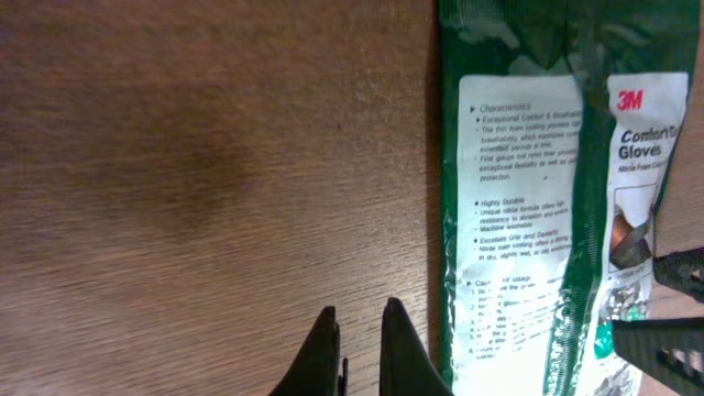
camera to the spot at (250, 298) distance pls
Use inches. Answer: about 5.2 in
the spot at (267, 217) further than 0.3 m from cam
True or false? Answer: false
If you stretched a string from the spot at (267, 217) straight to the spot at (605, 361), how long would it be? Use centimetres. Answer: about 18.8 cm
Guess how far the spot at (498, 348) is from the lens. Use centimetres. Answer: about 16.4 cm
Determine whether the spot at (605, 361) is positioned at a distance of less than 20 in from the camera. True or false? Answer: true
